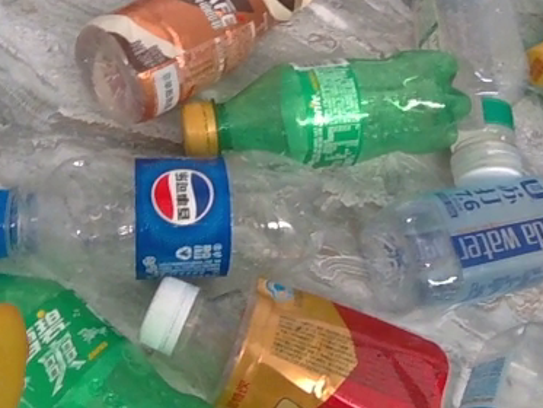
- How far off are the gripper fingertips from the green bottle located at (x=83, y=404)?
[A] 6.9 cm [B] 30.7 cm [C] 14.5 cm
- [C] 14.5 cm
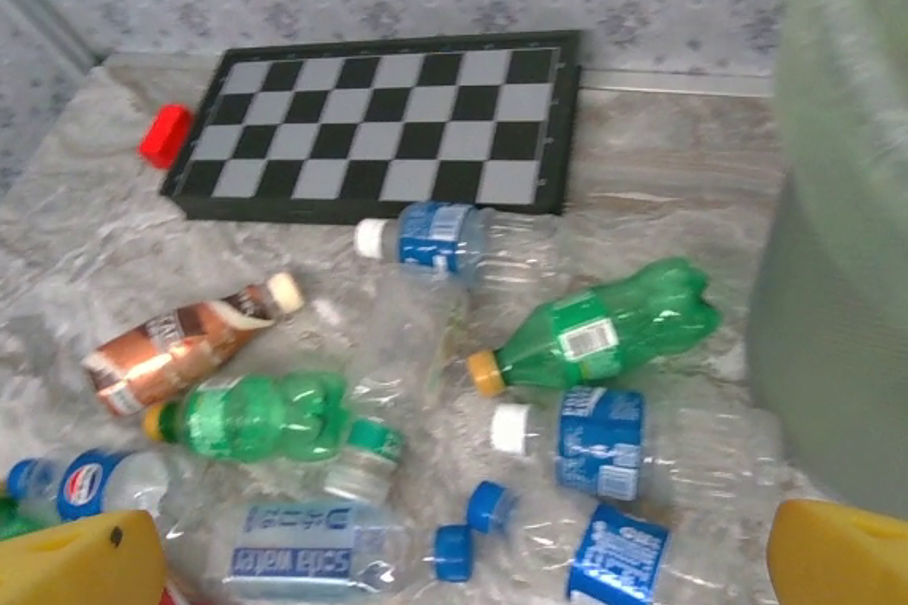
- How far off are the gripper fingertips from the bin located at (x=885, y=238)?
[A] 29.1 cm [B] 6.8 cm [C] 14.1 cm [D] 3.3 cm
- [C] 14.1 cm
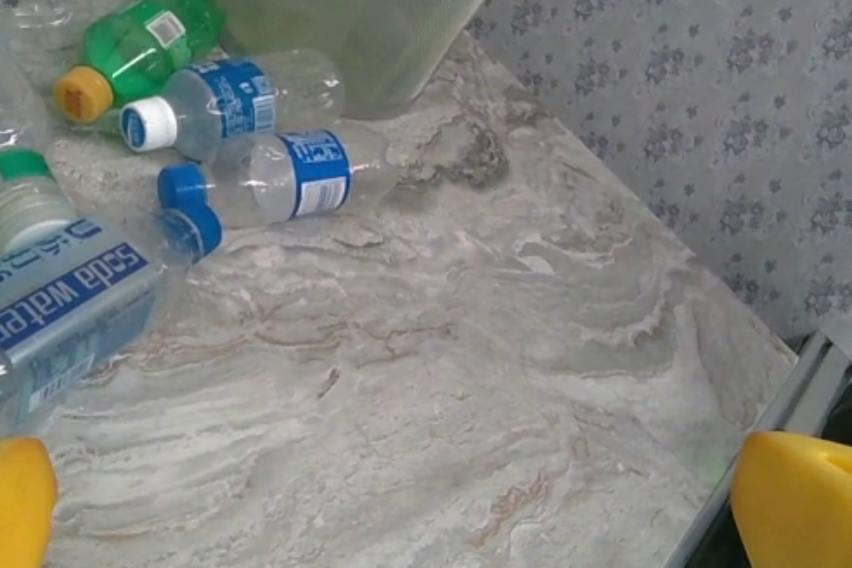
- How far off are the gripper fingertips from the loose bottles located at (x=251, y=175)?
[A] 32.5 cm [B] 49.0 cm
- [A] 32.5 cm
